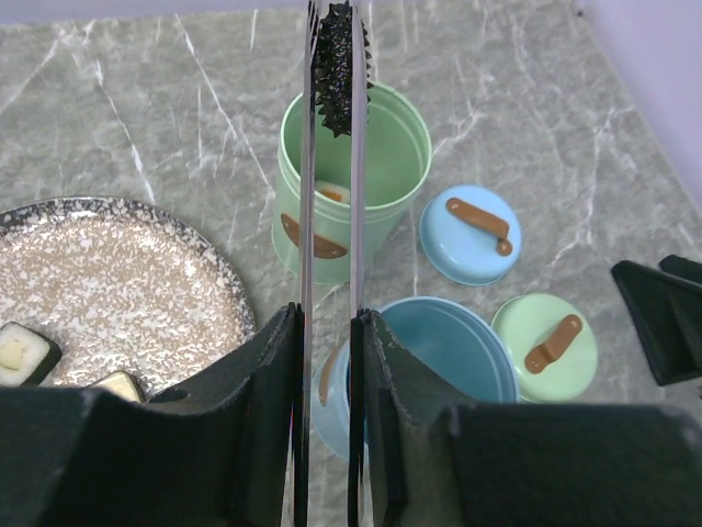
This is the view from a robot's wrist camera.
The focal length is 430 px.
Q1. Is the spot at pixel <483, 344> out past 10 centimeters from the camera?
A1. yes

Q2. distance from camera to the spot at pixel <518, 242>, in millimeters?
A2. about 446 millimeters

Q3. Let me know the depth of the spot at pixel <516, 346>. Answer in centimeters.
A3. about 40.7 centimeters

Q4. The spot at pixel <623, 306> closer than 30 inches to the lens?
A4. yes

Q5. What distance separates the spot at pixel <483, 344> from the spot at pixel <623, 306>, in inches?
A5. about 11.6 inches

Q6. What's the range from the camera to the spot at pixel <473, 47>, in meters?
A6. about 0.566 meters

